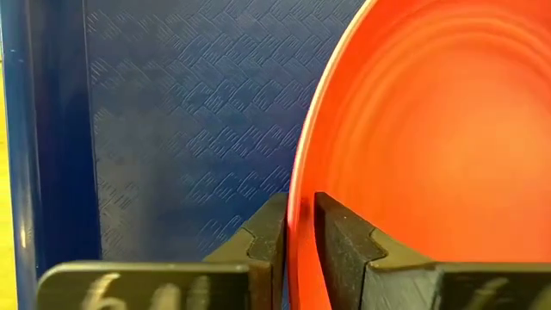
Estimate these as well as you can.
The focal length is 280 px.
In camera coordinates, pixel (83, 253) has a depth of 0.129m.
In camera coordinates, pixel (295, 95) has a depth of 0.149m.
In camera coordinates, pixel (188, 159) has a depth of 0.140m.
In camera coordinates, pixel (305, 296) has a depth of 0.097m.
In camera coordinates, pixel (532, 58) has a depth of 0.142m.
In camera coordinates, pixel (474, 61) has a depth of 0.134m.
